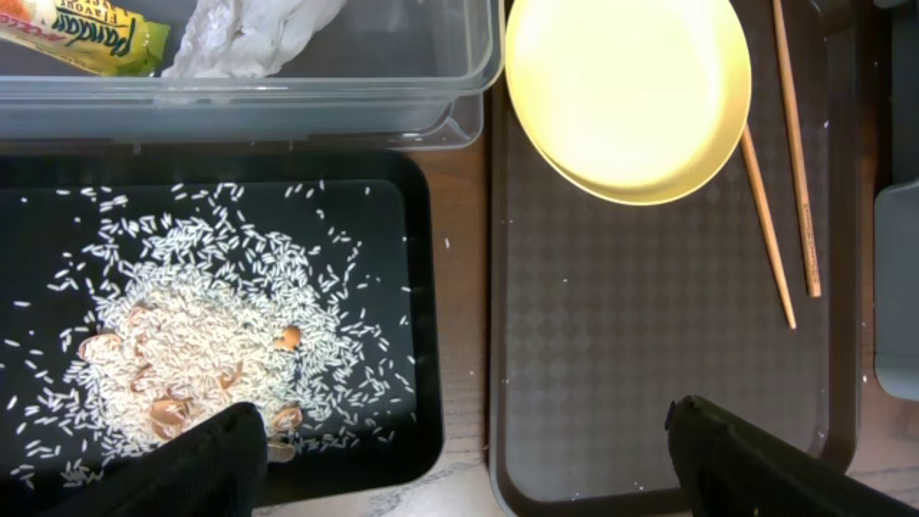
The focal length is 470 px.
To line the hand up with the snack wrapper at (88, 33), how far left or right, and how far up or down in millimetres? Roughly is fine. Don't use digits.
Answer:
One hundred ninety-eight millimetres to the left; seventy-two millimetres up.
Along the approach vector, what's the offset from the TCP to the snack wrapper at (88, 33) in millimetres? Roughly is fine. Don't use digits.
Answer:
Two hundred millimetres.
